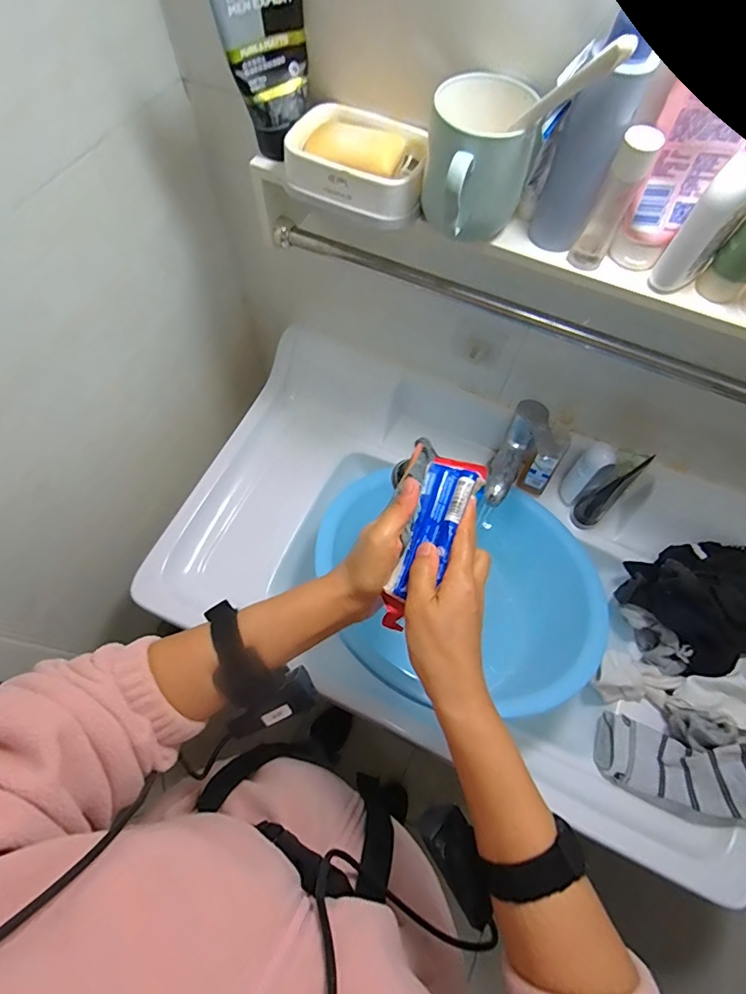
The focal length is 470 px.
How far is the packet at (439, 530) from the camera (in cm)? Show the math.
Opposite edges: (459, 460), (400, 632)
Real span ≈ 14.7 cm
Apparent span = √((459 - 400)² + (632 - 460)²) = 182 px
Distance from the camera = focal length · real span / apparent span = 470 · 14.7 / 182 = 38.0 cm
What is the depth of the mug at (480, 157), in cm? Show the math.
Opposite edges: (493, 73), (470, 242)
Real span ≈ 13.2 cm
Apparent span = √((493 - 470)² + (242 - 73)²) = 171 px
Distance from the camera = focal length · real span / apparent span = 470 · 13.2 / 171 = 36.3 cm
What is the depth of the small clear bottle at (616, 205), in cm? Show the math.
Opposite edges: (651, 126), (579, 270)
Real span ≈ 12.2 cm
Apparent span = √((651 - 579)² + (270 - 126)²) = 161 px
Distance from the camera = focal length · real span / apparent span = 470 · 12.2 / 161 = 35.6 cm
